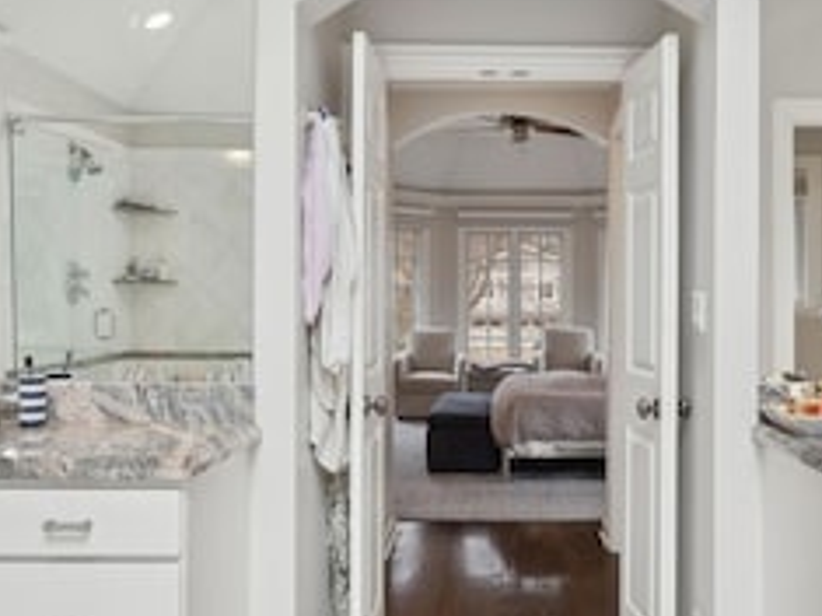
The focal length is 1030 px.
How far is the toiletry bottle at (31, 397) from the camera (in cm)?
265.6
